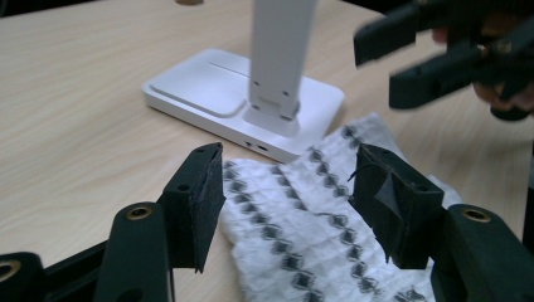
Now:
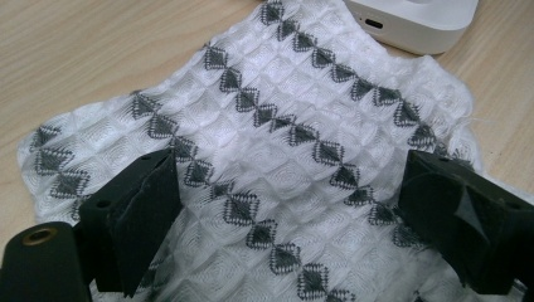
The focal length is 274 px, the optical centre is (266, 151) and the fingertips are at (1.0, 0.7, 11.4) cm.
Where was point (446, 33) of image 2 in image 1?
[297, 156]
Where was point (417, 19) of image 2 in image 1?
[284, 148]
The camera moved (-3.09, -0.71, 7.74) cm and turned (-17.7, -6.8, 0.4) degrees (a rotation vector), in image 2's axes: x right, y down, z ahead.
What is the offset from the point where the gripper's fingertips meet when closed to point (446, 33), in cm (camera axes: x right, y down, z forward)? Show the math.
Match in image 1: (297, 156)
Lens distortion: small
With the camera's turn undone = (297, 156) rotated by (17.7, 6.8, -0.4) degrees = (333, 68)
Parallax in x = 333 - 446 = -113 px
Pixels from centre = 333 - 266 = 67 px
Depth = (focal length × move right - pixels from centre × move ahead) / parallax = (274 × (-3.09) - 67 × 7.74) / (-113) = (-846.66 - 518.58) / (-113) = -1365.24 / (-113) = 12.1 cm
Right of the camera = (x - centre x) × depth / focal length = (446 - 266) × 12.1 / 274 = 7.9 cm
Down from the camera = (y - centre y) × depth / focal length = (33 - 151) × 12.1 / 274 = -5.2 cm
Offset = (right, down, depth) - fingertips = (7.9, -5.2, 12.1) - (1.0, 0.7, 11.4) = (6.9, -5.9, 0.7) cm
Would the fingertips close on that exact spot? no
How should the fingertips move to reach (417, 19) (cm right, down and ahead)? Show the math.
Match in image 1: (284, 148)
Lens distortion: small
With the camera's turn undone = (284, 148) rotated by (17.7, 6.8, -0.4) degrees = (319, 59)
Parallax in x = 319 - 417 = -98 px
Pixels from centre = 319 - 266 = 53 px
Depth = (focal length × move right - pixels from centre × move ahead) / parallax = (274 × (-3.09) - 53 × 7.74) / (-98) = (-846.66 - 410.22) / (-98) = -1256.88 / (-98) = 12.8 cm
Right of the camera = (x - centre x) × depth / focal length = (417 - 266) × 12.8 / 274 = 7.1 cm
Down from the camera = (y - centre y) × depth / focal length = (19 - 151) × 12.8 / 274 = -6.2 cm
Offset = (right, down, depth) - fingertips = (7.1, -6.2, 12.8) - (1.0, 0.7, 11.4) = (6.1, -6.9, 1.4) cm
Would the fingertips close on that exact spot? no
